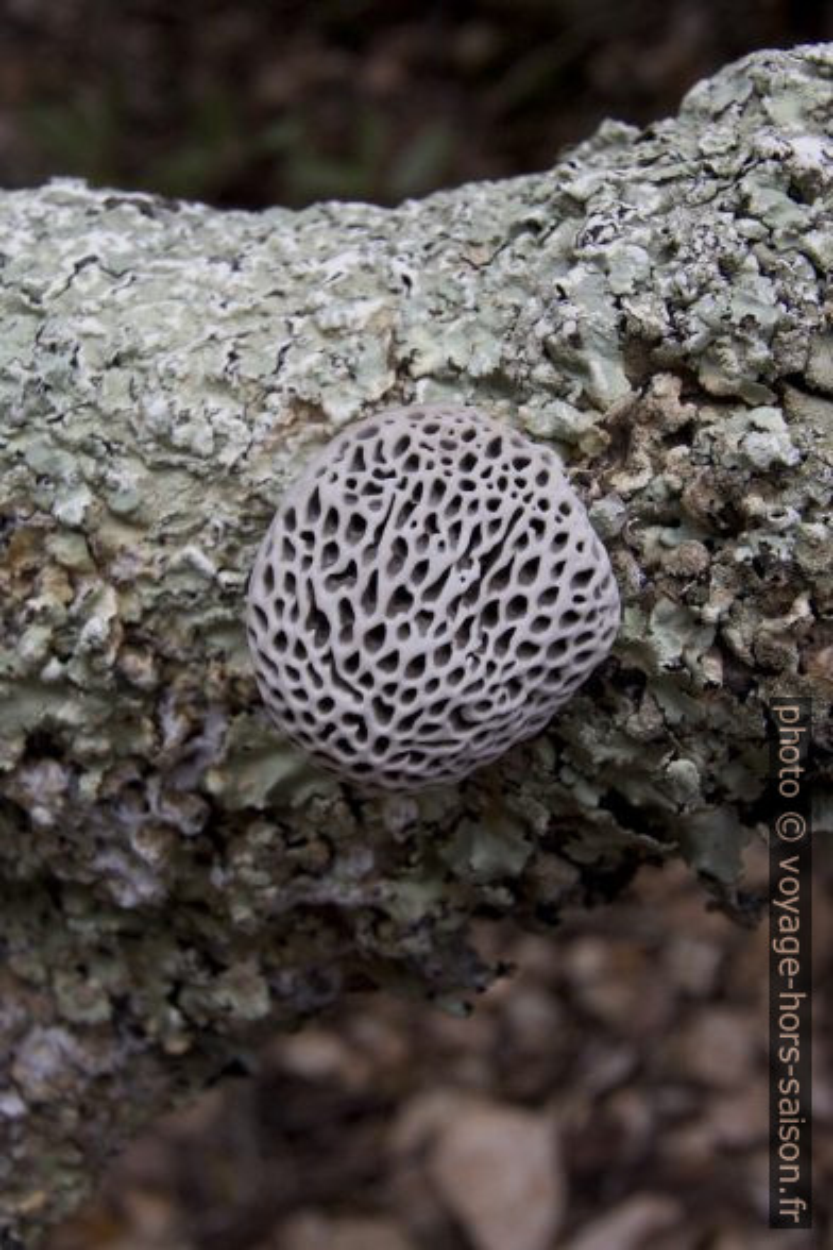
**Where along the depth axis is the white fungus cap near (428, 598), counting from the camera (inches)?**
9.7

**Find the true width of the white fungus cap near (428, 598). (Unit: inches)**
1.5

